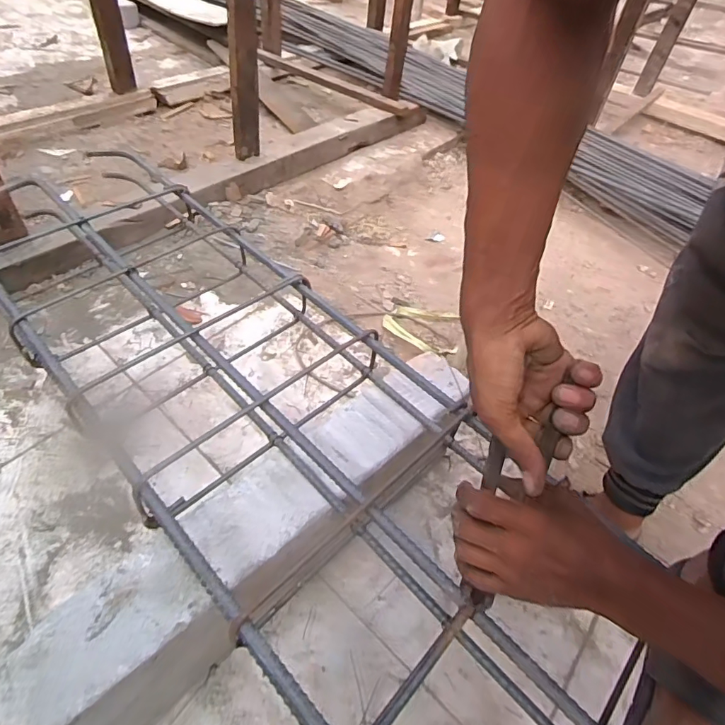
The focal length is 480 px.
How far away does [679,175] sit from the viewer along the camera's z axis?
1437 millimetres

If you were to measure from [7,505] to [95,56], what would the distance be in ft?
6.15

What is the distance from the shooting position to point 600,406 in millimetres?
1022

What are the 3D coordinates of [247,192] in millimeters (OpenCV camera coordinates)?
(-320, -478, 1279)

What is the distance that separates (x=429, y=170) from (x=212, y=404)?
1.11m

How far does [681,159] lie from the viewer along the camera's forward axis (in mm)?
1811

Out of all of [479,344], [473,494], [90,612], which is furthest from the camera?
[90,612]

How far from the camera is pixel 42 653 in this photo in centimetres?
45.6

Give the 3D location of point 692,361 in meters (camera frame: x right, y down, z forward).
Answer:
(0.354, -0.005, 0.522)

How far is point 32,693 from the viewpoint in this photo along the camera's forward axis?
0.44m

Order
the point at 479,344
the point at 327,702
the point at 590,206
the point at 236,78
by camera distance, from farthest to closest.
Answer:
the point at 590,206 → the point at 236,78 → the point at 327,702 → the point at 479,344

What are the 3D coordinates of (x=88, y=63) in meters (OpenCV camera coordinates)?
(-1.071, -1.178, 1.739)

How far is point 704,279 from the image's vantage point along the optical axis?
0.48m

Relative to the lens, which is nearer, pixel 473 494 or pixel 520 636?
pixel 473 494

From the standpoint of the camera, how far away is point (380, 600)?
68.5 centimetres

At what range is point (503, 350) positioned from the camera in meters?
0.35

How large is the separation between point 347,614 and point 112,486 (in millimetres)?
405

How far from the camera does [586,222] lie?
1460 millimetres

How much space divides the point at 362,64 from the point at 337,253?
3.695ft

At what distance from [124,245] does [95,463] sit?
51.8cm

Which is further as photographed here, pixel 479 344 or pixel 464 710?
pixel 464 710

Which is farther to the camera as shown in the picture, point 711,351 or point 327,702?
point 327,702

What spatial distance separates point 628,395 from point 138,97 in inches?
66.73
